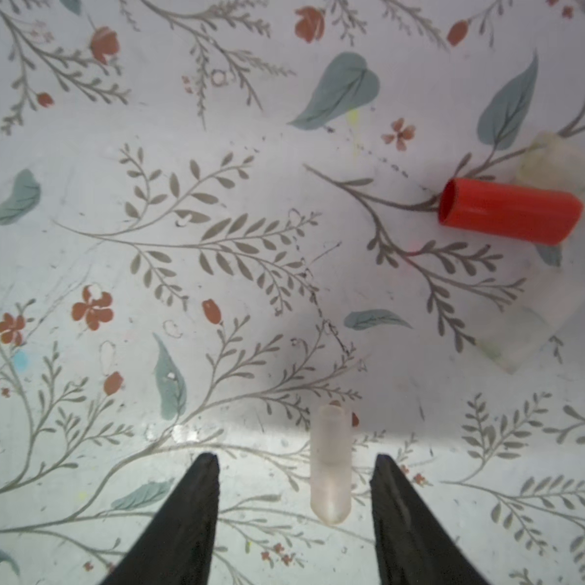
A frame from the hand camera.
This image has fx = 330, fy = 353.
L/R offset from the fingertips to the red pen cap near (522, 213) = 0.073 m right.
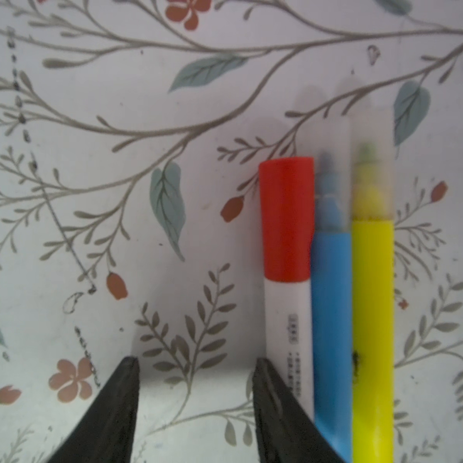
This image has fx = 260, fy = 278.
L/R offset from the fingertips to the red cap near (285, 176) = 0.030 m right.
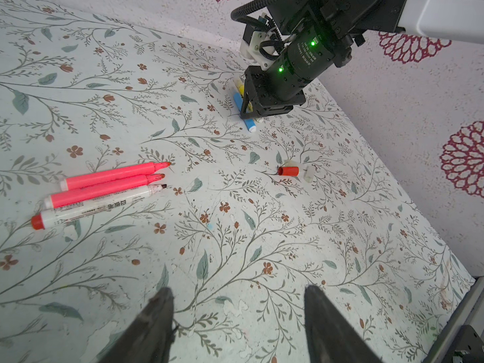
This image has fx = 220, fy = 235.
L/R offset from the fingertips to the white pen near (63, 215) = 0.171 m left.
